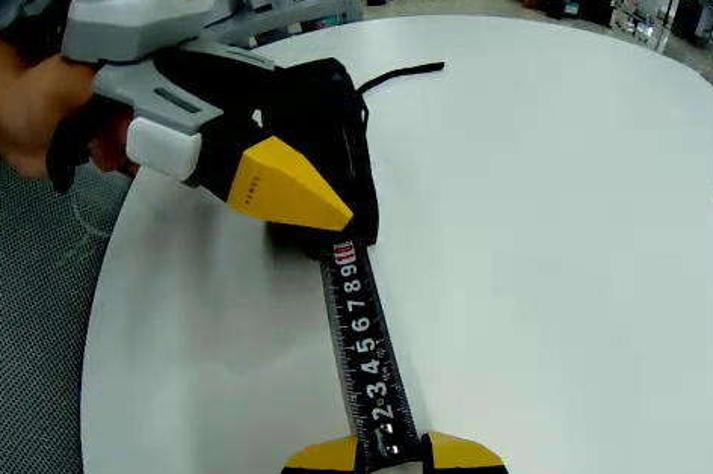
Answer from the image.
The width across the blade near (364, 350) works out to 2 centimeters.
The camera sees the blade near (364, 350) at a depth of 12 centimeters.
